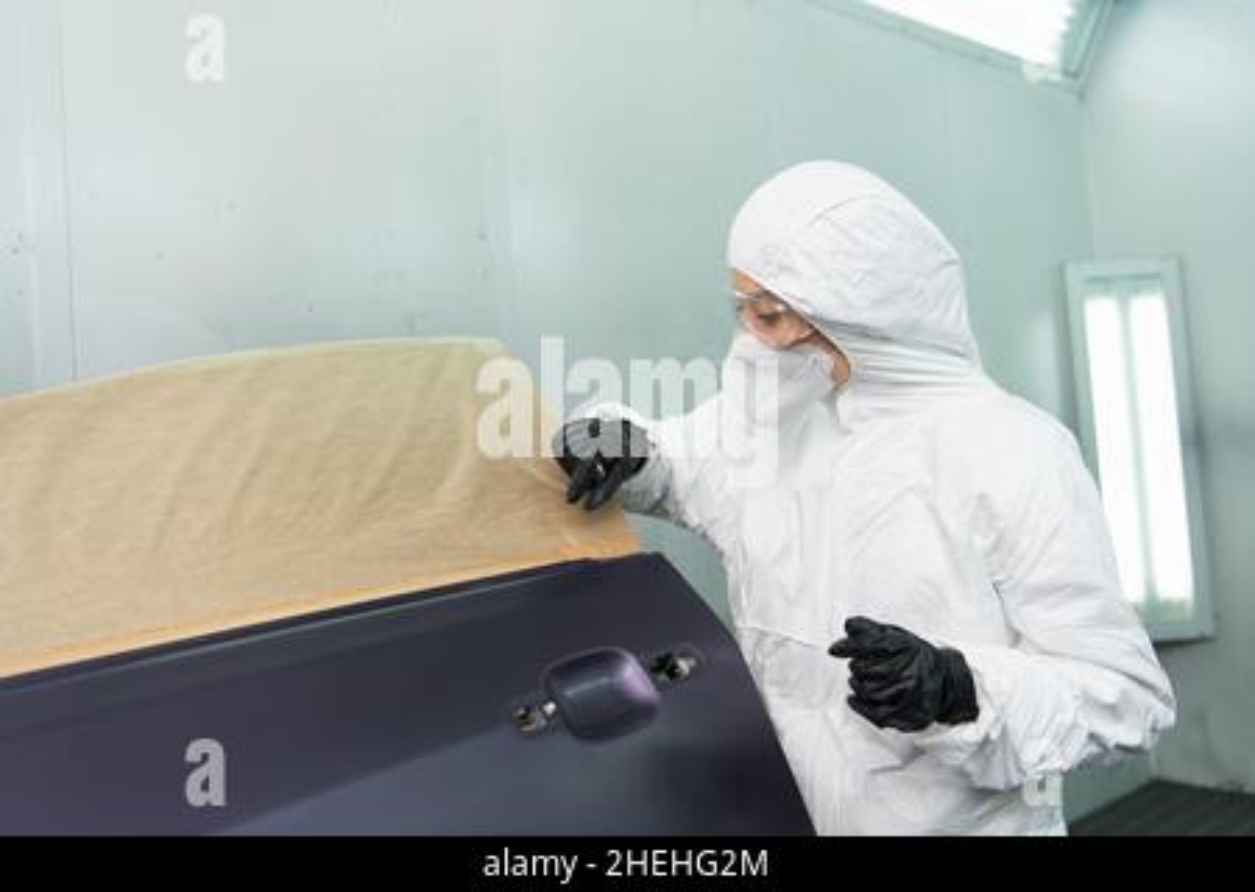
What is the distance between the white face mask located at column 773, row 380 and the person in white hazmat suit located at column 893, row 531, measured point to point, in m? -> 0.24 m
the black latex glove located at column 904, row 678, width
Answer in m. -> 0.08 m
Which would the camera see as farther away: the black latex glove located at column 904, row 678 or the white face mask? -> the white face mask
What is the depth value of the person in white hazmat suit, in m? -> 1.64 m
